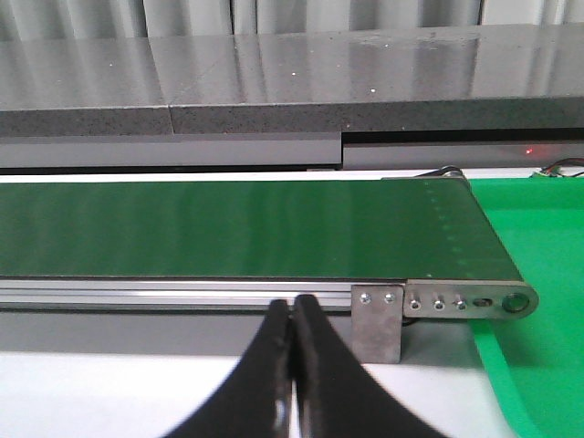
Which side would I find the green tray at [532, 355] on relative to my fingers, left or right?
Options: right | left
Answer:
right
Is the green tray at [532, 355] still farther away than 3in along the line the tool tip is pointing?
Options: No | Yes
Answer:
Yes
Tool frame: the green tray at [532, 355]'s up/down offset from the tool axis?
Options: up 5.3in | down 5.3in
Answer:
down 5.3in
